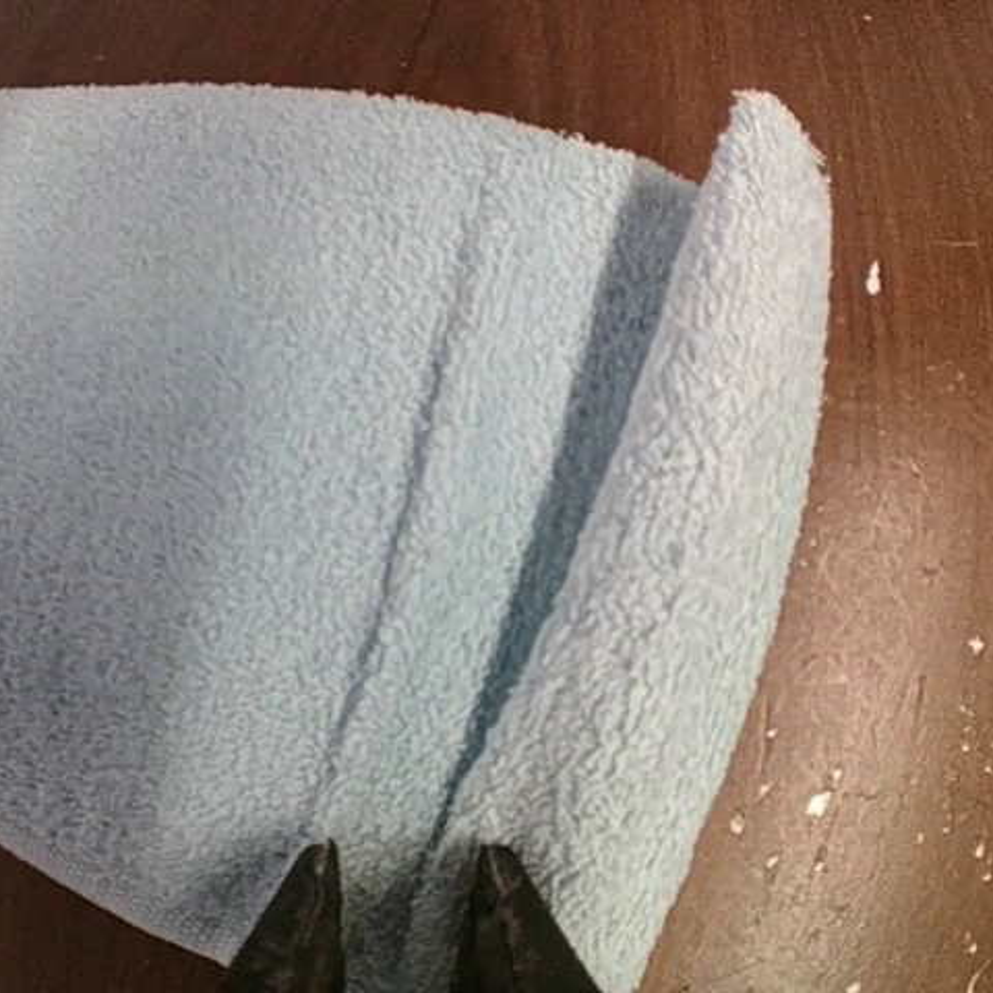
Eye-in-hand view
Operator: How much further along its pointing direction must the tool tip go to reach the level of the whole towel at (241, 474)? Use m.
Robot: 0.04
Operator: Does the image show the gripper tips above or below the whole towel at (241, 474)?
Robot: below
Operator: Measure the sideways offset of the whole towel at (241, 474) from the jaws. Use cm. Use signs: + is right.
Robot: -3
